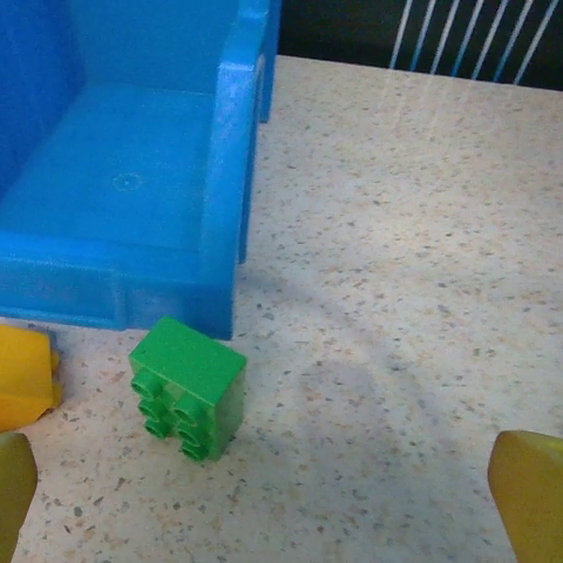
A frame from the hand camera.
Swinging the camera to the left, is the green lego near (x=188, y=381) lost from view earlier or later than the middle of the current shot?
later
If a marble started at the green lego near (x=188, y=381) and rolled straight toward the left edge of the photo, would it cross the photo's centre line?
no
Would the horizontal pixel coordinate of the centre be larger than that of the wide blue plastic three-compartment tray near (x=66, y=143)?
yes
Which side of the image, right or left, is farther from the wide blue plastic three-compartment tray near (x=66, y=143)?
right
